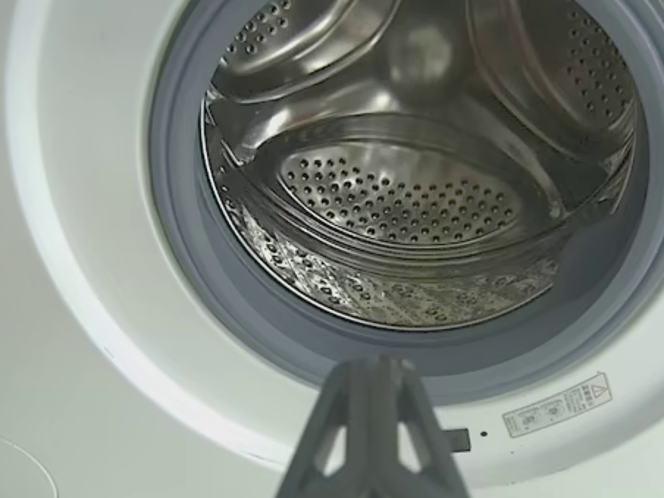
(1) Can you tell how far pixel (262,282) is from the camera (cm)? Leave out the unit.
Solution: 53.9
(2) Find the depth of pixel (128,378). [cm] Leave out the unit.
Solution: 53.8
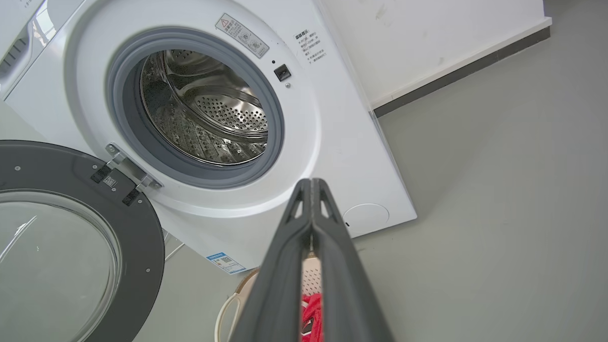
(3) Can you tell how far pixel (71,270) is from the camera (cm)? Leave out the unit.
Solution: 44.6
(4) Find the depth of pixel (490,30). [cm] Leave out the unit.
Solution: 85.4
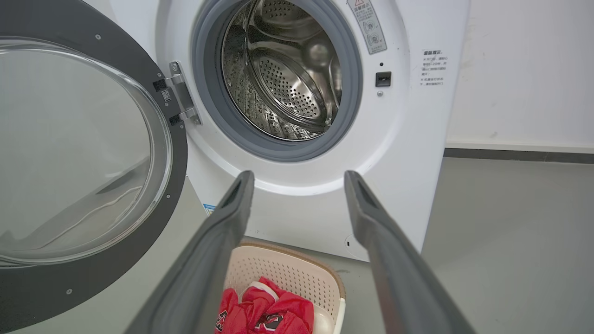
(5) Can you tell how far pixel (476,89) is from the camera (cm)? Leave out the unit.
Solution: 79.1
(6) Find the depth of pixel (186,104). [cm] Leave out the unit.
Solution: 51.5
